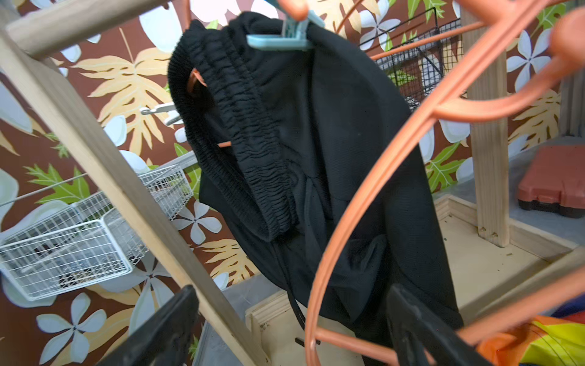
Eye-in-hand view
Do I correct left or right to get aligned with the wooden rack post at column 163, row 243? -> My answer: left.
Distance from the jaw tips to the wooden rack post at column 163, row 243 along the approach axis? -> About 130 mm along the axis.
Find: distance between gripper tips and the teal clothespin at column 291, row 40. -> Looks like 132 mm.
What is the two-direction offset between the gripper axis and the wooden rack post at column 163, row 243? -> The gripper should go 156 mm left and 88 mm down.
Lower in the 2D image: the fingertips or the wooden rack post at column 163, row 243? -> In the 2D image, the fingertips appear lower than the wooden rack post at column 163, row 243.
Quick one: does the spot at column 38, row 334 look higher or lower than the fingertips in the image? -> In the image, the spot at column 38, row 334 appears lower than the fingertips.
